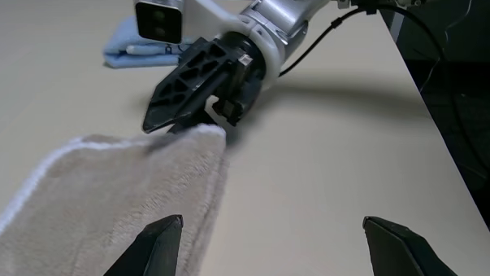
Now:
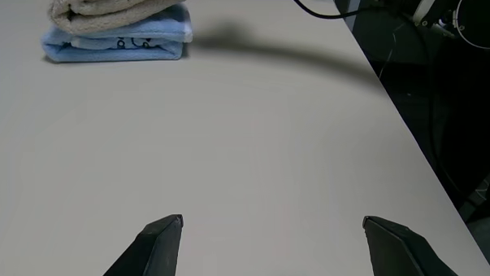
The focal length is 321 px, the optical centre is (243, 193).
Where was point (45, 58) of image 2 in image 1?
[105, 64]
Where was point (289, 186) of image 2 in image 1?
[312, 184]
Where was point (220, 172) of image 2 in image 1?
[249, 170]
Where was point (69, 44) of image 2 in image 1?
[125, 51]
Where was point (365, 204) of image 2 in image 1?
[384, 205]
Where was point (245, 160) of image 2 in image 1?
[272, 160]
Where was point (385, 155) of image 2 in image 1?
[412, 158]
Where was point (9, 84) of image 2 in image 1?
[74, 88]
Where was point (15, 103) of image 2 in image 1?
[78, 105]
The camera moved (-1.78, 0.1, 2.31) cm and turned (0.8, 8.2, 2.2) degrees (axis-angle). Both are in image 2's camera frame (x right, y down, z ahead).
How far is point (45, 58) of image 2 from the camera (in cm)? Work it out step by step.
Match in image 1: (105, 64)
Lens distortion: small
Corrected for the turn = (105, 64) rotated by (-0.8, -8.2, -2.2) degrees = (42, 66)
Disparity in y = 66 − 58 = 8 px, too small to triangulate
Depth ≈ 41.5 cm
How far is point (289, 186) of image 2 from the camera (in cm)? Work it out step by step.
Match in image 1: (312, 184)
Lens distortion: small
Corrected for the turn = (312, 184) rotated by (-0.8, -8.2, -2.2) degrees = (265, 187)
Disparity in x = 265 − 289 = -24 px
Pixels from centre = 265 − 243 = 22 px
Depth = (focal length × move right − pixels from centre × move ahead) ÷ disparity = (321 × (-1.78) − 22 × 2.31) ÷ (-24) = (-571.38 − 50.82) ÷ (-24) = -622.2 ÷ (-24) = 25.9 cm
